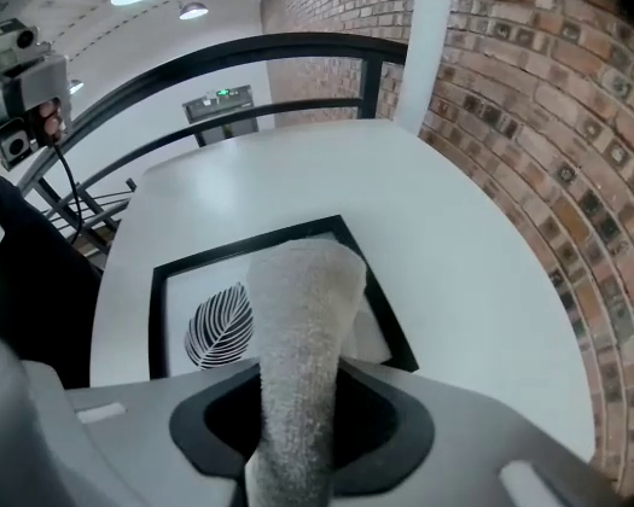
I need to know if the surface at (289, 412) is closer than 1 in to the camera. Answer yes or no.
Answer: no
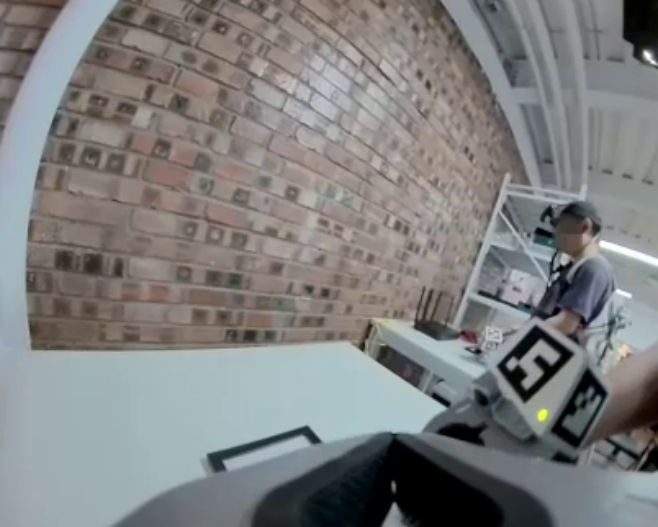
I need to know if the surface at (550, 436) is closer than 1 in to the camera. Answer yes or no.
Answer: no
